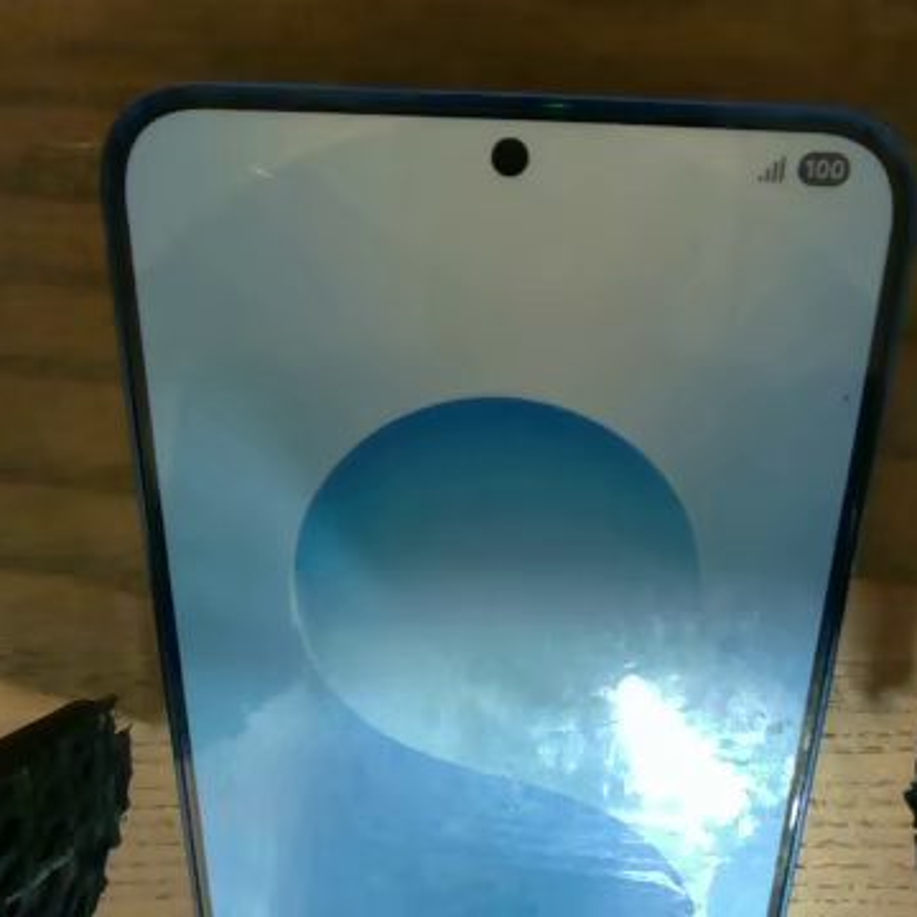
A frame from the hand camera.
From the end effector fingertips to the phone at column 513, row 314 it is 5.0 centimeters.
